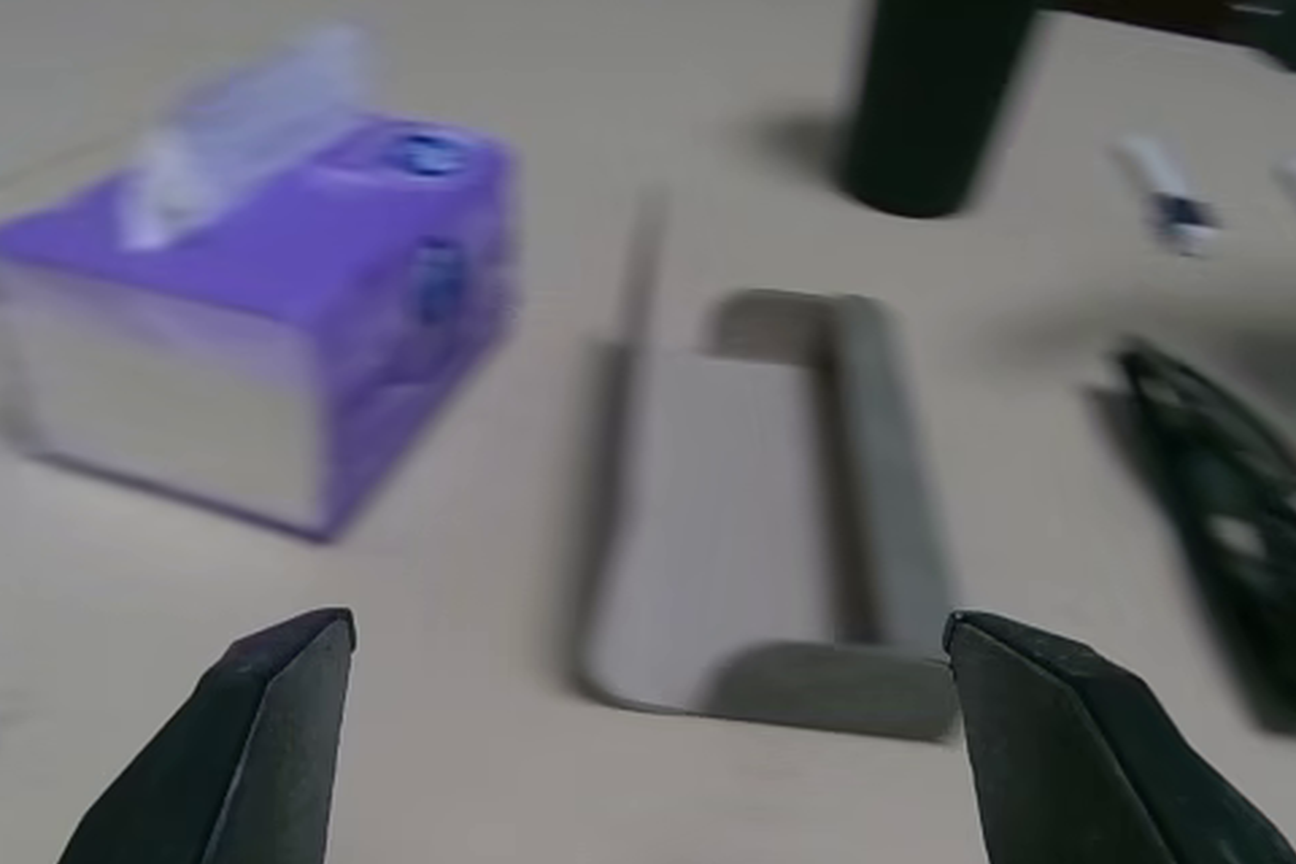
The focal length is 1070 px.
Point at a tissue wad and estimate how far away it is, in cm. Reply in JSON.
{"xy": [255, 365], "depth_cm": 25.0}
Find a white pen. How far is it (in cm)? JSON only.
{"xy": [1183, 222], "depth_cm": 45.4}
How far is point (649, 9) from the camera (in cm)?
67.6
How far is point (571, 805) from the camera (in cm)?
22.5
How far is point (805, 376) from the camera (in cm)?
34.1
